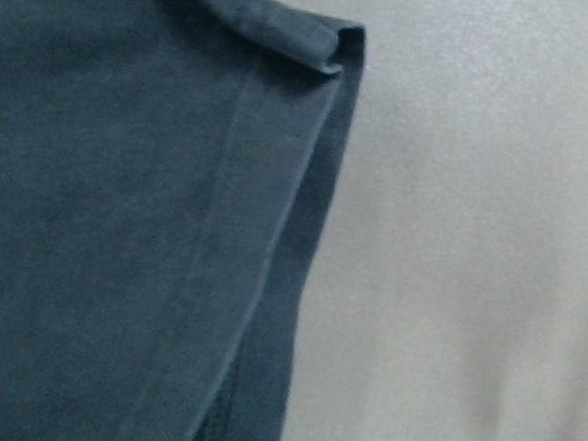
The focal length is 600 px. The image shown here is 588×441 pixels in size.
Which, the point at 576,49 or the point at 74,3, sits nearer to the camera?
the point at 74,3

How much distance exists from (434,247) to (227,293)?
6.3 cm

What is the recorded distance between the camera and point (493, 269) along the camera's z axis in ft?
0.57

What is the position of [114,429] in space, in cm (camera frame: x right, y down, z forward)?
(-4.5, 5.3, 15.4)

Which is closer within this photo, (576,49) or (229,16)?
(229,16)

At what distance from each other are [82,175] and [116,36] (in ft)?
0.12

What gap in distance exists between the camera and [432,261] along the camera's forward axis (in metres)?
0.17

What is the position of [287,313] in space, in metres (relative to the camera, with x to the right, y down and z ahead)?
(-0.002, 0.025, 0.163)

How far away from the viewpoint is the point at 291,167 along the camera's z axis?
152 millimetres

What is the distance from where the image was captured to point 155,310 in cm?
15.3

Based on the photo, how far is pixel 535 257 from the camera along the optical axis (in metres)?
0.18

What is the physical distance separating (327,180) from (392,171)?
0.079 feet

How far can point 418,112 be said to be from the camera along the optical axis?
0.17 metres

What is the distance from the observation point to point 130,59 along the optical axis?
157 mm

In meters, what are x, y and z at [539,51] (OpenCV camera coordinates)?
(0.072, -0.050, 0.175)

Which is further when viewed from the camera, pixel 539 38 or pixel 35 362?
pixel 539 38

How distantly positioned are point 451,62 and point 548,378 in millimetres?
98

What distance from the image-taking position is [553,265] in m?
0.18

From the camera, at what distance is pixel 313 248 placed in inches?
6.41

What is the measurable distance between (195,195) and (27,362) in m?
0.06

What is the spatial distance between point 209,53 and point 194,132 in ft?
0.07
